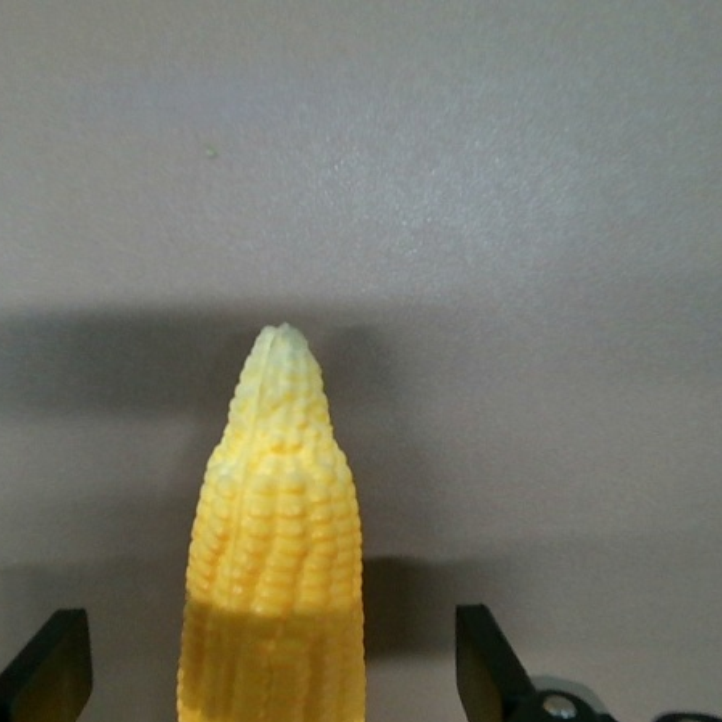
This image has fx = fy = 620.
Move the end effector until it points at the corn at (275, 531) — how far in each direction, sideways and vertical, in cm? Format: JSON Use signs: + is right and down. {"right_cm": 0.2, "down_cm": -3.2}
